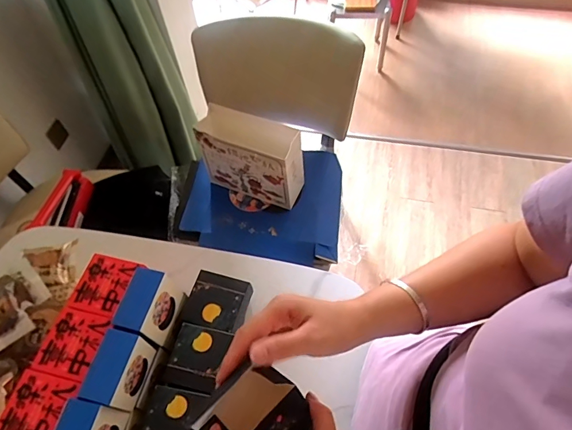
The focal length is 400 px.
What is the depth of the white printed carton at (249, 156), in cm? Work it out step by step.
Endpoints: (195, 135), (303, 172)
Physical size ~ 31.7 cm
Apparent size = sqrt((303 - 195)**2 + (172 - 135)**2) = 114 px
Distance = focal length * physical size / apparent size = 400 * 31.7 / 114 = 111.2 cm
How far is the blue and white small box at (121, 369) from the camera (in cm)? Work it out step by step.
Endpoints: (130, 333), (107, 406)
Physical size ~ 10.2 cm
Apparent size = sqrt((130 - 107)**2 + (406 - 333)**2) = 77 px
Distance = focal length * physical size / apparent size = 400 * 10.2 / 77 = 53.0 cm
